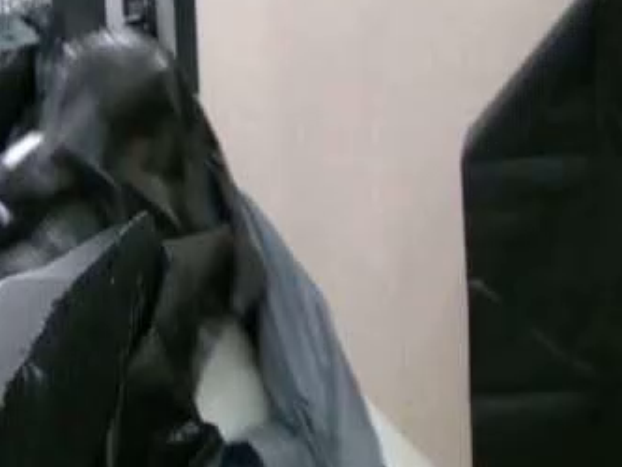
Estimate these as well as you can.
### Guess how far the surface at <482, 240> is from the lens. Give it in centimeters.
39.7 cm, roughly.

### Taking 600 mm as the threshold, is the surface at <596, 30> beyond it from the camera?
No.

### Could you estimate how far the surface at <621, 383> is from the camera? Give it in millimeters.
It's about 384 mm away.

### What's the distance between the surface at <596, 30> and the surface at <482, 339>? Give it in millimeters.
That's roughly 165 mm.

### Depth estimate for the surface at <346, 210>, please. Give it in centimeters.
It's roughly 60.5 cm from the lens.

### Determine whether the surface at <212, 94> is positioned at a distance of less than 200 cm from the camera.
Yes.

